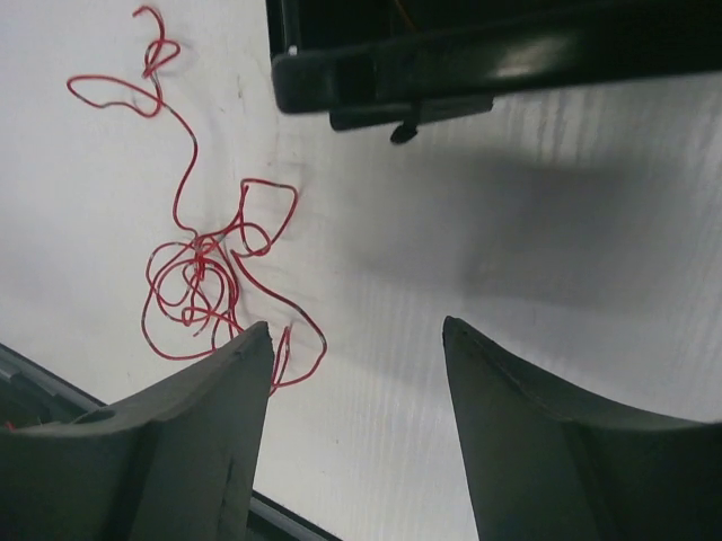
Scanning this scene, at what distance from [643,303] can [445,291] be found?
6.2 centimetres

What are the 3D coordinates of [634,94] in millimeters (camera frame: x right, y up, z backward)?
(71, 48, -114)

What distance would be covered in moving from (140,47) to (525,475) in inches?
8.80

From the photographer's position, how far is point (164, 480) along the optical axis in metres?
0.07

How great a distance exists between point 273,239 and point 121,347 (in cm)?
17.8

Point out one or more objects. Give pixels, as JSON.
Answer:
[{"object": "red cables", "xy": [202, 283]}]

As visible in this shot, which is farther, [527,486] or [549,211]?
[549,211]

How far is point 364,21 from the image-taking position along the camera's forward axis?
124 mm

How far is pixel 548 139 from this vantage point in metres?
0.13

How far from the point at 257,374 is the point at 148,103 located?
0.15m

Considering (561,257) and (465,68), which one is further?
(561,257)

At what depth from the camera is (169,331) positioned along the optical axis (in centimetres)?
26.3

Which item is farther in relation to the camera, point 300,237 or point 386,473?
point 386,473

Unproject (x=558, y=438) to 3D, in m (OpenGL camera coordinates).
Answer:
(0.028, -0.023, -0.063)

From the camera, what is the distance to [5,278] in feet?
1.18

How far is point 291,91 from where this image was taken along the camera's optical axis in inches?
3.02

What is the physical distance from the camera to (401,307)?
6.81 inches

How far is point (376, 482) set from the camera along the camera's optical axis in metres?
0.21
